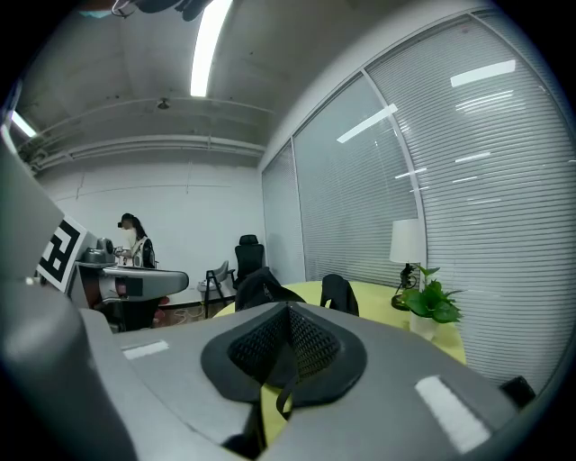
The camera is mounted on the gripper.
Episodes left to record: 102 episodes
<question>From where this photo was taken, how far away is the point at <261, 286>?</question>
<answer>About 0.35 m</answer>
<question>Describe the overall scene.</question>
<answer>This is a wide fisheye view of an indoor office or lab space with white walls, exposed ceiling pipes and bright strip lights. Large glass panels with blinds run along the right side, next to a yellow surface with a few items on it. A person in a dark cap stands in the background on the left.</answer>
<question>From the camera, how far is the spot at <276, 176>?</question>
<answer>About 1.99 m</answer>
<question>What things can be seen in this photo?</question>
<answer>Gripper, yellow table, lamp, potted plant, office chair, person, blinds, ceiling lights</answer>
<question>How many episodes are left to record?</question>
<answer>102 episodes</answer>
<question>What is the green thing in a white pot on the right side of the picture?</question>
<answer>A leafy potted plant</answer>
